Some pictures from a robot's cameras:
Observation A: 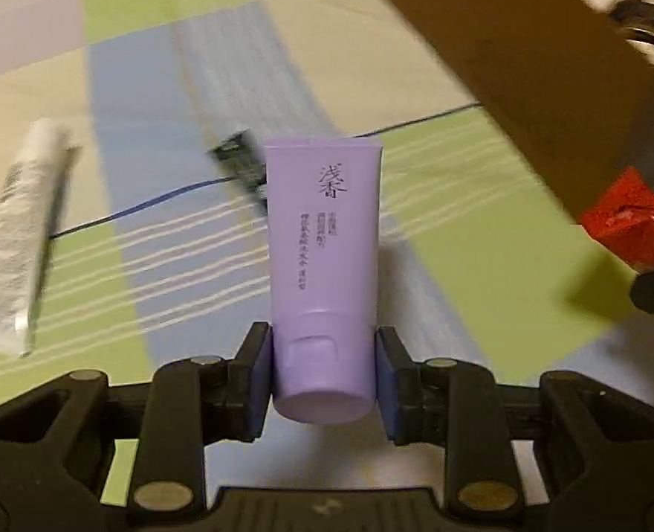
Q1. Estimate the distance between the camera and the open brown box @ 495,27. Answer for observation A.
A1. 29.7 centimeters

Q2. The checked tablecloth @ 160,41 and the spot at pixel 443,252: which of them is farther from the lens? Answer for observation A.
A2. The checked tablecloth @ 160,41

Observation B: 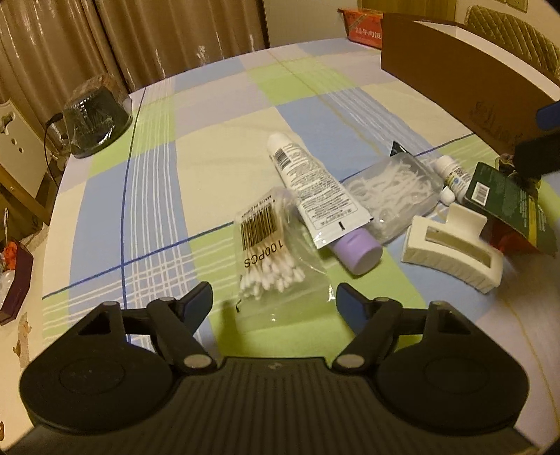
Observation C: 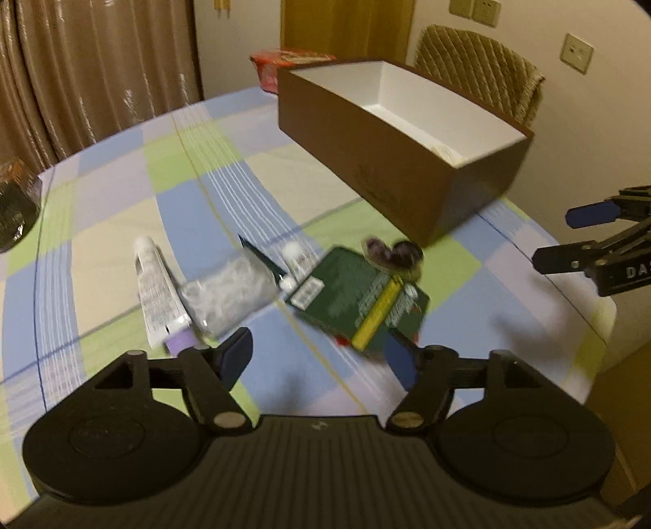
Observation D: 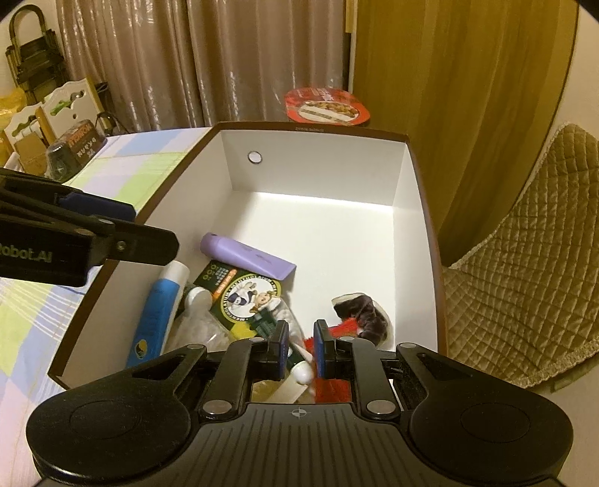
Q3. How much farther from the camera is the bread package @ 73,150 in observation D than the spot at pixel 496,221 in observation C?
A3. 10.2 centimeters

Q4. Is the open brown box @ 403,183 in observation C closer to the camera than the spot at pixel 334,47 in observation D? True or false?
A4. True

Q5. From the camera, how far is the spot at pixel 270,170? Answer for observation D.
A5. 37.3 centimeters

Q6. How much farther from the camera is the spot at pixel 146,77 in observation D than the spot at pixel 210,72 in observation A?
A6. 83.1 centimeters

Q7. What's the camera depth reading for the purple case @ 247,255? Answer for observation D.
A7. 30.4 centimeters

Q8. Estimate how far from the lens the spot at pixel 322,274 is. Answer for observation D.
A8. 31.4 centimeters

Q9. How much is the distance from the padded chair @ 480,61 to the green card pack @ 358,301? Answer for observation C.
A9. 82.4 centimeters

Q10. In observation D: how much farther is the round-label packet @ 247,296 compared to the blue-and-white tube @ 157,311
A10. 5.7 centimeters

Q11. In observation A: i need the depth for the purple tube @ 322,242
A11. 15.7 centimeters

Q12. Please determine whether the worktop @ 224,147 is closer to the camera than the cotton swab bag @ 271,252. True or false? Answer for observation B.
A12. False

